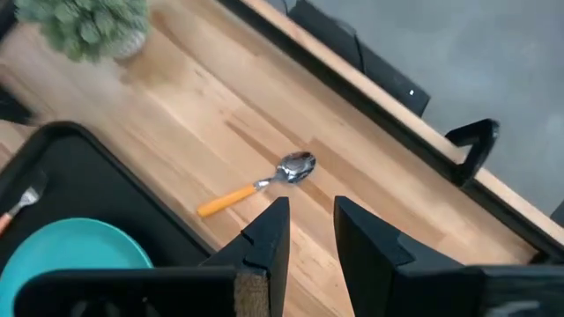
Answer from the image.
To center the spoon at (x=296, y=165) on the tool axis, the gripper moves 2 mm right and 95 mm down.
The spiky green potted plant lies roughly 396 mm from the fingertips.
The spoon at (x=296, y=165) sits 295 mm from the gripper's fingertips.
